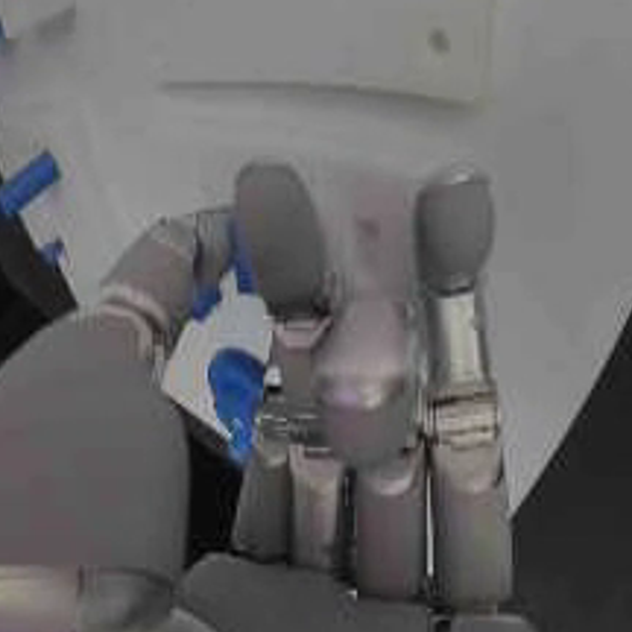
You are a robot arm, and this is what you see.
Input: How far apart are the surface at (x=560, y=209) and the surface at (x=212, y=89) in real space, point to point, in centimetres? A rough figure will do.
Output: 11 cm
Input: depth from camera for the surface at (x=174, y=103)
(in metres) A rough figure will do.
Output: 0.14 m
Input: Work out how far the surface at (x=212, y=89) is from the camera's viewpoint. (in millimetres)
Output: 125 mm
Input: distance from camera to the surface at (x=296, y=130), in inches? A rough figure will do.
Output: 5 in
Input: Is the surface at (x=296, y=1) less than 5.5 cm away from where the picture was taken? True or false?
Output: False
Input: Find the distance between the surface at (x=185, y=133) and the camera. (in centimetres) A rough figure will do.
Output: 14 cm
